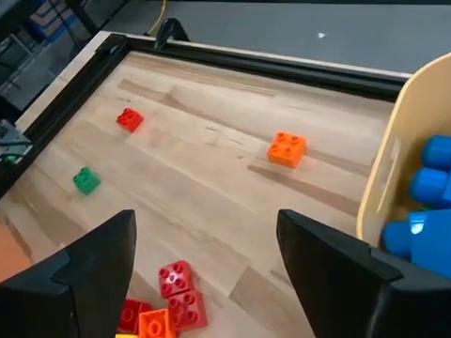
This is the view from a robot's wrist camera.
Move the jaws to point at the tan plastic bin seen at 435,104: how far each way? Use inches. Return JSON. Use signs: + is left and up.
=> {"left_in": -7.1, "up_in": 0.8}
In the wrist view, how should the gripper be shifted to sit in line with the small red plastic brick seen at 174,272? Use inches. Return JSON. Positive means left and up.
=> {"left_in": 0.7, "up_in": -6.3}
Shift needed to aim at the blue plastic brick seen at 440,230, excluding any forward motion? Use inches. Return JSON. Use signs: + is left and up.
=> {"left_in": -6.3, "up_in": -2.0}
is the small green plastic brick seen at 86,181 on the gripper's right side
Return JSON.
=> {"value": false}
Distance from the jaw tips to the tan plastic bin seen at 435,104 along the approach axis? Use inches. Return JSON.
=> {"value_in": 5.3}
